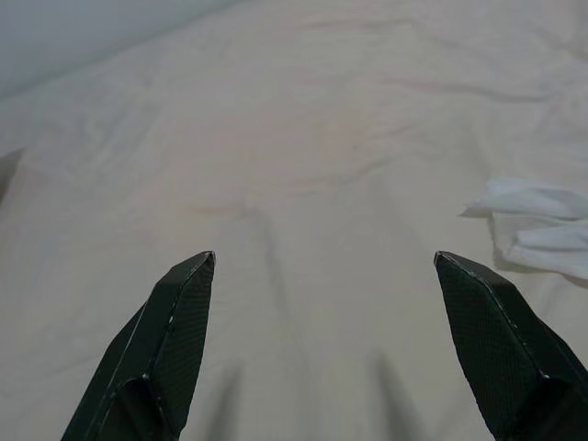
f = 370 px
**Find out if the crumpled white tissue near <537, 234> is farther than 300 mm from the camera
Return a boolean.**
false

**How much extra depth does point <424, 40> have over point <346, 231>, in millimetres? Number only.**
192

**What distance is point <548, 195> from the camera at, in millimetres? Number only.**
226

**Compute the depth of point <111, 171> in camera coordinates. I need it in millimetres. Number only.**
416

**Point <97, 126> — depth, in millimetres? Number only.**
533

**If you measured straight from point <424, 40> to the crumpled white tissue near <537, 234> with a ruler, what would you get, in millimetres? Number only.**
323

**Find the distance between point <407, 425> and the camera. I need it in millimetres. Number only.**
164

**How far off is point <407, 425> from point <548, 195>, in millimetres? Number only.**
160

